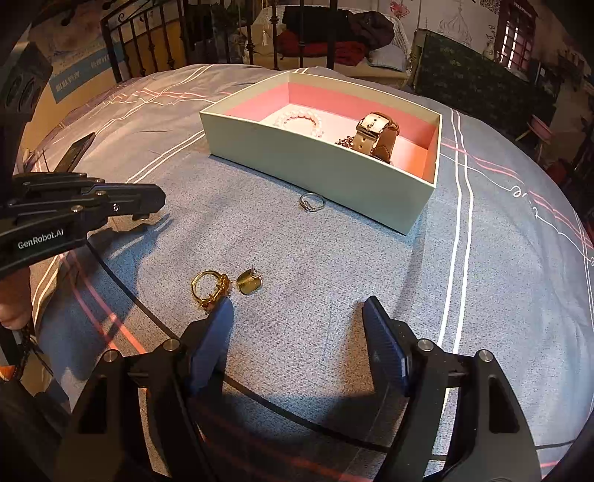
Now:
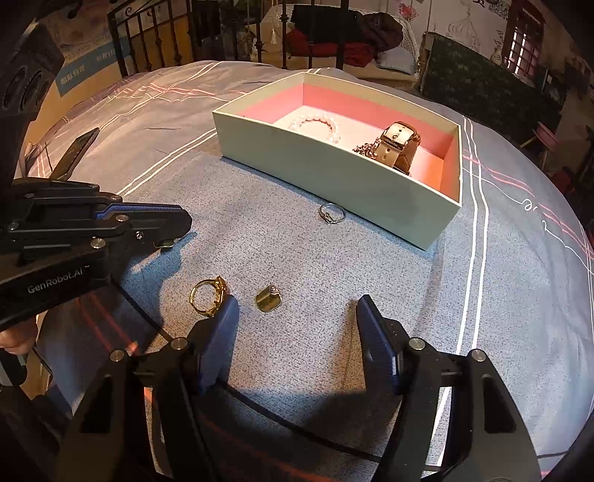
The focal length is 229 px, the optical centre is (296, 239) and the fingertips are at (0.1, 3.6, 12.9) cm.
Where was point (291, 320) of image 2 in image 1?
[270, 302]
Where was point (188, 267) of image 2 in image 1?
[176, 255]
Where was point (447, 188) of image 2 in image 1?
[428, 174]
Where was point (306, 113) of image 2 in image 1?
[291, 111]
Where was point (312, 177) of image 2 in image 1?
[295, 169]
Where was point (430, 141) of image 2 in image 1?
[413, 131]
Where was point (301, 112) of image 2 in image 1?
[286, 110]
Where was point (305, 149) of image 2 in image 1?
[289, 143]
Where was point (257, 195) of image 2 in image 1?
[241, 188]
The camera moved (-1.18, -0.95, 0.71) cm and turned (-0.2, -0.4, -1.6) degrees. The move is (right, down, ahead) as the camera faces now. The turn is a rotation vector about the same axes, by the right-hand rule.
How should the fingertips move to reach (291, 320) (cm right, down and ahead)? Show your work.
Same point in image 1: (270, 302)
Lens distortion: small
Corrected for the turn = (270, 302) rotated by (0.2, 0.4, 1.6) degrees = (270, 300)
Shift in x = 270 - 291 = -21 px
Pixels from centre = 270 - 296 = -26 px
Depth = (focal length * move right - pixels from centre * move ahead) / shift = (229 * (-1.18) - (-26) * 0.71) / (-21) = (-270.22 - (-18.46)) / (-21) = -251.76 / (-21) = 12.0 cm
Right of the camera ~ -0.3 cm
Down from the camera ~ 4.5 cm
From the fingertips = (right, down, depth) - fingertips = (-0.3, 4.5, 12.0) - (0.1, 3.6, 12.9) = (-0.4, 0.9, -0.9) cm
Between the fingers? yes
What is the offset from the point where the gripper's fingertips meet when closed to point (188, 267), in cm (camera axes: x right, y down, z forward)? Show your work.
Same point in image 1: (176, 255)
Lens distortion: too large to triangulate
Depth ~ 13.0 cm
Right of the camera ~ -6.7 cm
Down from the camera ~ 1.8 cm
From the fingertips = (right, down, depth) - fingertips = (-6.7, 1.8, 13.0) - (0.1, 3.6, 12.9) = (-6.8, -1.8, 0.1) cm
Between the fingers? no
